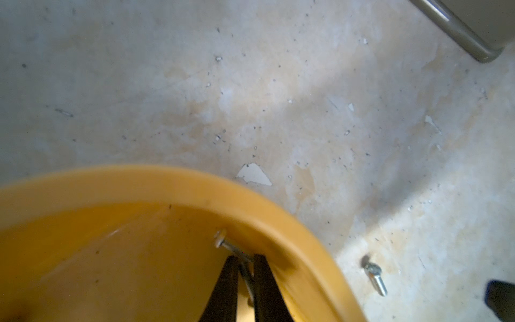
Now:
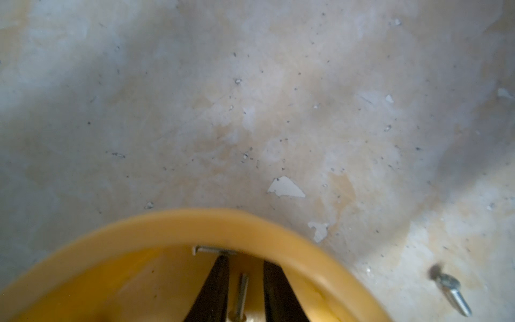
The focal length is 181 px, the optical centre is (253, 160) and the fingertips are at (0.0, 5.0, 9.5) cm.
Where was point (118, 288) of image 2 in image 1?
[47, 271]
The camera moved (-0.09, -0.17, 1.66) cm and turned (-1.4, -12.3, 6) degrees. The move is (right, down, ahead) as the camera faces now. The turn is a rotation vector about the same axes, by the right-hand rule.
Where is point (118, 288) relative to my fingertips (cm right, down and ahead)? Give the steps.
Match in image 1: (47, 271)
Lens distortion: small, but non-square pixels can throw off triangulation
Depth ≈ 9.7 cm
Right of the camera ≈ -7.2 cm
Down from the camera ≈ 6.5 cm
From the fingertips = (right, down, depth) − fingertips = (-7.2, 6.5, 9.7) − (0.0, 5.0, 9.5) = (-7.2, 1.5, 0.2) cm
Is that point where the fingertips would close? no
